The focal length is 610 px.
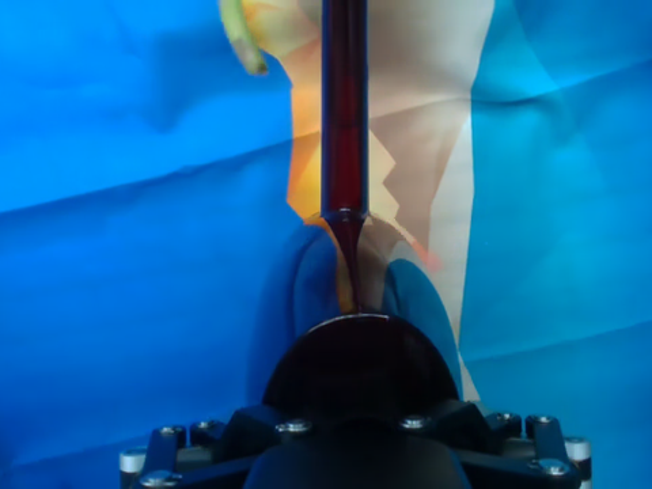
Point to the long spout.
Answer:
(344,110)

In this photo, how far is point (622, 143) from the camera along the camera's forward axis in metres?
0.407

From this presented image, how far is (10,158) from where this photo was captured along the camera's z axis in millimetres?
415

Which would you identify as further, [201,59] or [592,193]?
[592,193]

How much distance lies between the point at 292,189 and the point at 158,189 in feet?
0.297

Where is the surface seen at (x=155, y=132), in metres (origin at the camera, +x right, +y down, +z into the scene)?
(-0.110, -0.072, 0.405)

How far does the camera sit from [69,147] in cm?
41.1

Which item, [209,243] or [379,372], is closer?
[379,372]

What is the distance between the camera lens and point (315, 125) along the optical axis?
1.318ft

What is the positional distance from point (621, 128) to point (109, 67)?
33.2 centimetres

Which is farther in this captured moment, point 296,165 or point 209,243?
point 209,243

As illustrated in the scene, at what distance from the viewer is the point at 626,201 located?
43.0cm

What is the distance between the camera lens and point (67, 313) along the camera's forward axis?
1.566 feet

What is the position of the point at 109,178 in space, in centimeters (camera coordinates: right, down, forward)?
(-14.4, -4.4, 42.2)

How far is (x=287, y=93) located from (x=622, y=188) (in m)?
0.244

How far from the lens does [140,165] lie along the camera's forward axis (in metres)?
0.416

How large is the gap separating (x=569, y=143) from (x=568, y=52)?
0.063m

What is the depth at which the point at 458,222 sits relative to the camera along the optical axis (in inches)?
17.28
